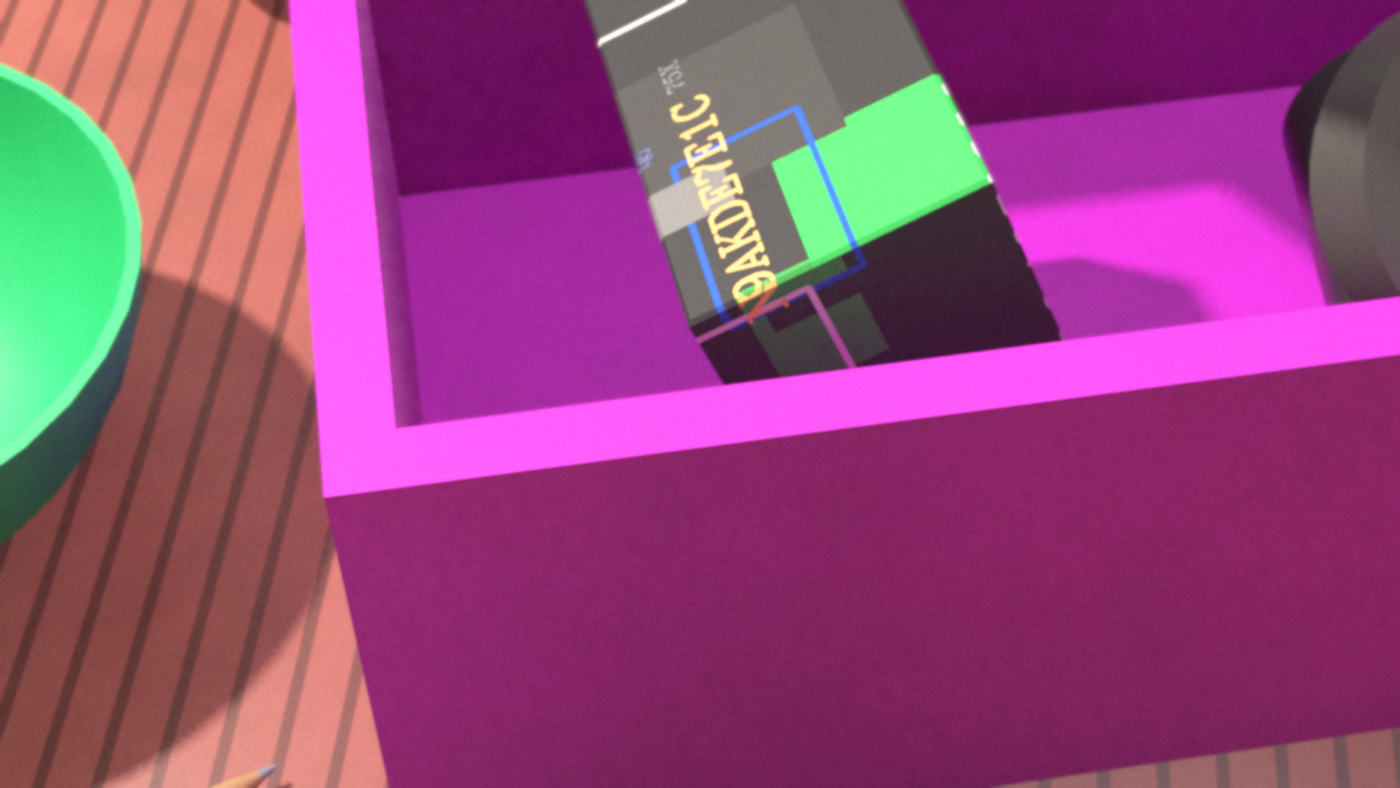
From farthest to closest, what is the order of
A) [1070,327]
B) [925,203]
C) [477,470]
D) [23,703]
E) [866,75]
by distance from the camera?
[1070,327] > [23,703] > [866,75] > [925,203] > [477,470]

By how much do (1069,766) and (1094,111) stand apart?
195 millimetres

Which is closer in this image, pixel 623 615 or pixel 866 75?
pixel 623 615

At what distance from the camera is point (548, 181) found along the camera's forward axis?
606 mm

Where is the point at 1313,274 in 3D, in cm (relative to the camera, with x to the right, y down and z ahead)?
(14.6, -2.8, 58.0)

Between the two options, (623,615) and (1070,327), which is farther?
(1070,327)

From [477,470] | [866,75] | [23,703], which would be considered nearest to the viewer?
[477,470]

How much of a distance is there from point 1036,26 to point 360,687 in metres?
0.230

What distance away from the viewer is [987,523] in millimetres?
426

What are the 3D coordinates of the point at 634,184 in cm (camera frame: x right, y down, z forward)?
(-1.6, -5.2, 60.5)

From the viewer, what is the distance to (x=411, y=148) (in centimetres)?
59.2

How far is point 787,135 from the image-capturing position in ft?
1.494

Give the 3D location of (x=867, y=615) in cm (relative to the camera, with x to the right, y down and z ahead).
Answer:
(3.0, 4.0, 44.1)

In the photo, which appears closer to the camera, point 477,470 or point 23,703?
point 477,470

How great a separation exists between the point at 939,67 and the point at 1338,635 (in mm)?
192

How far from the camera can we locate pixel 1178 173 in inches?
23.76

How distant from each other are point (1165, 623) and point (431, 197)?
0.756ft

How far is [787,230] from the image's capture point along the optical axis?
0.438 metres

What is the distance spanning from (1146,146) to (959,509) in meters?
0.216

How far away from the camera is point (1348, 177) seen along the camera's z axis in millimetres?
460

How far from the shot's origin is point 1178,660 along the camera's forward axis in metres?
0.469

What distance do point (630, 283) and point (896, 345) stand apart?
14.8cm

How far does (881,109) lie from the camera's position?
0.449 m
